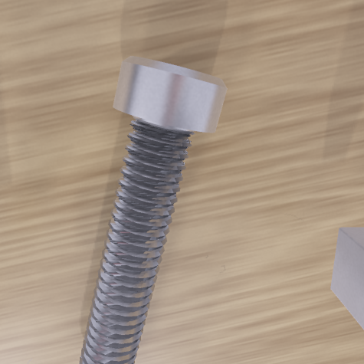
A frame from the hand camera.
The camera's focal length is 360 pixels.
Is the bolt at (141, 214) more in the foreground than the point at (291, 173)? Yes
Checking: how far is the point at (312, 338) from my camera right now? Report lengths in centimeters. Depth: 15.3 cm.
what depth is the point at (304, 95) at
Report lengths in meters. The depth is 0.125 m.
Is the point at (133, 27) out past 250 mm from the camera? No
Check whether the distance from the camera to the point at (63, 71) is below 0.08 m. No
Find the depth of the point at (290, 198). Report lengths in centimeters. The point at (290, 198) sits about 13.5 cm away.
